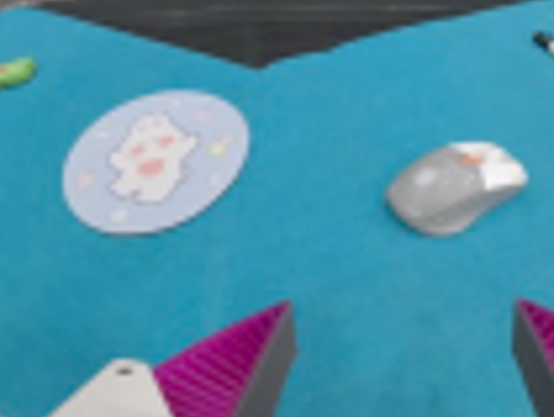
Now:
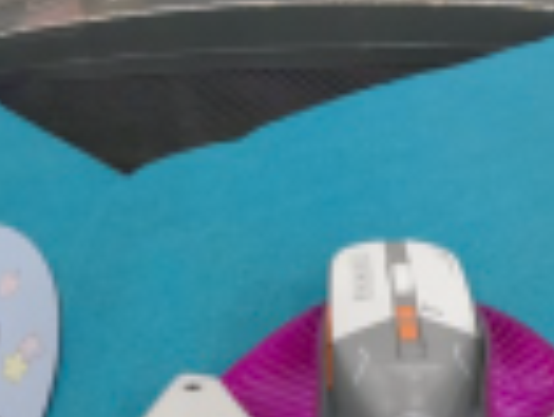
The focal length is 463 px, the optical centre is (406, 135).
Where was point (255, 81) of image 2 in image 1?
[313, 30]
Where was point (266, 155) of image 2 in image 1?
[348, 57]
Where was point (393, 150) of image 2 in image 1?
[417, 56]
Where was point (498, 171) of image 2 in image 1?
[473, 68]
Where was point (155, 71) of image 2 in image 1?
[239, 20]
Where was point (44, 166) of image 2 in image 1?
[203, 63]
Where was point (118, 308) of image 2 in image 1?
[282, 117]
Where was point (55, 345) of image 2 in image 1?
[247, 133]
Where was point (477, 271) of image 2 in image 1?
[459, 105]
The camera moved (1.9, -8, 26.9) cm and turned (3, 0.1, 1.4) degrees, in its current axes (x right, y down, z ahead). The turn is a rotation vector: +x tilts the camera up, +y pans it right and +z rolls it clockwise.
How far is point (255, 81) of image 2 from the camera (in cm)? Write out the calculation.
Same point in image 1: (313, 30)
Lens distortion: too large to triangulate
Depth by eye ~ 60.6 cm
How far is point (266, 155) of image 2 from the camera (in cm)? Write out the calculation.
Same point in image 1: (348, 57)
Lens distortion: small
Corrected for the turn = (348, 57) rotated by (-3, -0.1, -1.4) degrees = (346, 83)
Disparity in x = 346 - 266 = 80 px
Pixels from centre = 346 - 406 = -60 px
Depth = (focal length * move right - pixels from centre * move ahead) / disparity = (463 * 1.9 - (-60) * 26.9) / 80 = (879.7 - (-1614)) / 80 = 2493.7 / 80 = 31.2 cm
